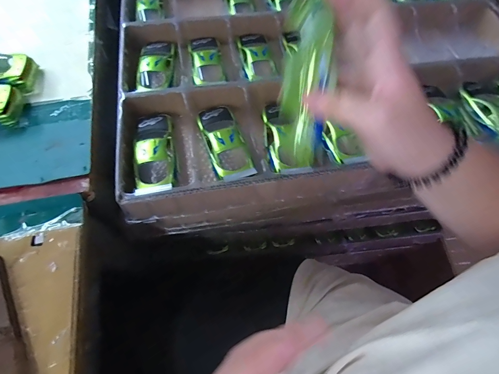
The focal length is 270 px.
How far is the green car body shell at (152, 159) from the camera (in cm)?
34.3
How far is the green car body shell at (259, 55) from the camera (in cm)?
42.6
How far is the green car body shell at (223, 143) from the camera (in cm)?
35.5
